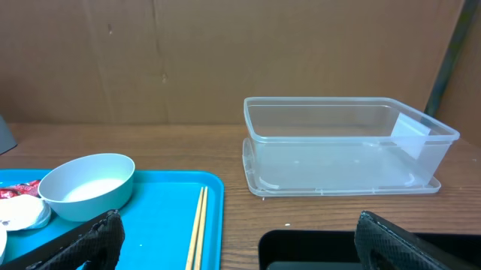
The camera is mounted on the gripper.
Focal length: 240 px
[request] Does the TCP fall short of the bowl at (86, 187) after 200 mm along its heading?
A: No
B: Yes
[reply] B
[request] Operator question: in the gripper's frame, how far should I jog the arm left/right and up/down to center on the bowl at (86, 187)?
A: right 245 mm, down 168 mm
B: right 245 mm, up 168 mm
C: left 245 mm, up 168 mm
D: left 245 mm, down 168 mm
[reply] D
